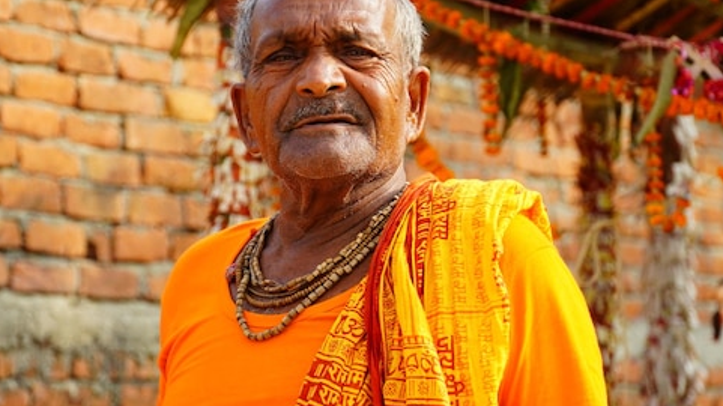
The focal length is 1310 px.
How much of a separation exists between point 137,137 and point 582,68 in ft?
4.42

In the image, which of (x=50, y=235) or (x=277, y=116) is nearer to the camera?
(x=277, y=116)

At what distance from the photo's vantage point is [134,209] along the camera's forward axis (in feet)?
12.6

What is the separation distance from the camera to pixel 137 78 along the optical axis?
3.87 metres

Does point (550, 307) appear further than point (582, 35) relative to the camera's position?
No

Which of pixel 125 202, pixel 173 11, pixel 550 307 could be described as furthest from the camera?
pixel 125 202

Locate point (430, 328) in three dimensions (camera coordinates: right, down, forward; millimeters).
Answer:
(87, 158, 1645)

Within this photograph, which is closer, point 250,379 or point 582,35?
point 250,379

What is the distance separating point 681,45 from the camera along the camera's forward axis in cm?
296

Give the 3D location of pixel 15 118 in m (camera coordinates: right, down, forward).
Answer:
(-0.96, -0.24, 3.61)

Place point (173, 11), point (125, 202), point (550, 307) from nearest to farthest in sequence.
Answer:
point (550, 307) → point (173, 11) → point (125, 202)

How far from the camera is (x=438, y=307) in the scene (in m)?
1.65

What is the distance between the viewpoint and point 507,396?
1644 mm

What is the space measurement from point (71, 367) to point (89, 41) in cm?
94

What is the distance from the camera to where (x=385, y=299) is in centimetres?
169

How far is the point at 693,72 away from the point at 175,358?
1.52 m

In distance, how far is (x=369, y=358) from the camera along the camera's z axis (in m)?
1.67

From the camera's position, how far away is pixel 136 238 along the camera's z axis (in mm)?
3842

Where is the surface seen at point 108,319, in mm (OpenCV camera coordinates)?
(-726, 335, 3755)

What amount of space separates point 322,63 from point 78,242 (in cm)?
205

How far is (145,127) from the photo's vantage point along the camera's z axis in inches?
153

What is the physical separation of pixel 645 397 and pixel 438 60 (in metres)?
1.13

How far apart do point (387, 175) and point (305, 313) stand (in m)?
0.24
